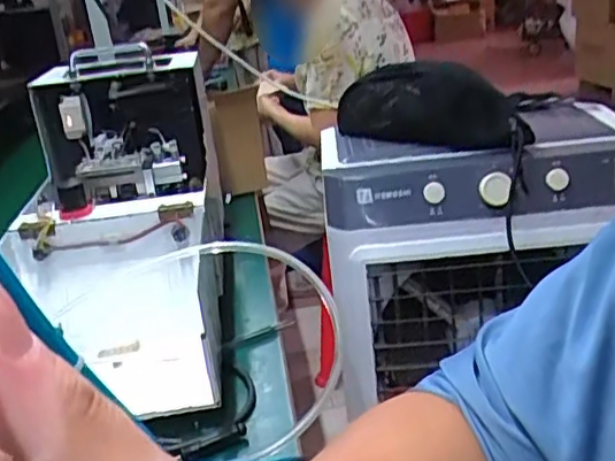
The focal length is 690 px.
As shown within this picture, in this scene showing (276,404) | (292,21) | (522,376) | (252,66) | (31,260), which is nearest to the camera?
(522,376)

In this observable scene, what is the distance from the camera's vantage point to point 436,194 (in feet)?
2.68

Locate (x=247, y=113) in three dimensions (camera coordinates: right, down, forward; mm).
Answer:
(-102, -201, 1180)

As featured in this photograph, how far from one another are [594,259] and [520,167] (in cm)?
46.3

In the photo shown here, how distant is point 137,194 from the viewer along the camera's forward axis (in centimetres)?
80.0

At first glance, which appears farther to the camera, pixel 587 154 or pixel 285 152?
pixel 285 152

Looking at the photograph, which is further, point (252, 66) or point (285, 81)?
point (252, 66)

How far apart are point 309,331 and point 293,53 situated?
34.24 inches

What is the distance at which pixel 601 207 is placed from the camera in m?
0.81

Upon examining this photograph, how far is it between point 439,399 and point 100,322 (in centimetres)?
52.0

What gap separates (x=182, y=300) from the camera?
0.81 m

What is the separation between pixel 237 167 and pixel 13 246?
0.55 m

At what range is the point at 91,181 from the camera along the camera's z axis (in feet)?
2.53

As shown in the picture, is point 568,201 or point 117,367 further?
point 568,201

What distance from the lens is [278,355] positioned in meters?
0.74

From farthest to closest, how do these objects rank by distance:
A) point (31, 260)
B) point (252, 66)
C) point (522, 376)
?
point (252, 66) → point (31, 260) → point (522, 376)

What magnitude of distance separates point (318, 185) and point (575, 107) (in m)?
0.79

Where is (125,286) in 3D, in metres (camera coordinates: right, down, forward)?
(-0.207, 0.064, 0.788)

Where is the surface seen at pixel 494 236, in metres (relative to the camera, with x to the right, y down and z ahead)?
(0.221, 0.007, 0.810)

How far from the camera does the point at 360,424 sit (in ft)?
1.16

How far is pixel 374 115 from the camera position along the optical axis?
3.234 feet

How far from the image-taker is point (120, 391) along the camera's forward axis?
2.395ft

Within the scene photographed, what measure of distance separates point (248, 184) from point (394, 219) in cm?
51.8
